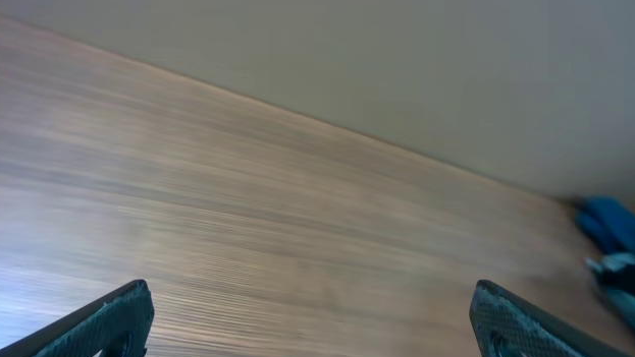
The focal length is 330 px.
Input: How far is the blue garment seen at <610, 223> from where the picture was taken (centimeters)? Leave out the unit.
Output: 63.2
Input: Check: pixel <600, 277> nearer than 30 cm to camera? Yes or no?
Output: No.
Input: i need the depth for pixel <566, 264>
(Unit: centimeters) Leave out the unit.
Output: 55.7
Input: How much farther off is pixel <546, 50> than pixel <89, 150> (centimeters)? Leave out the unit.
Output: 11.0
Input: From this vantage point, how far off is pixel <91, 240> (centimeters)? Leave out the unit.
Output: 29.4
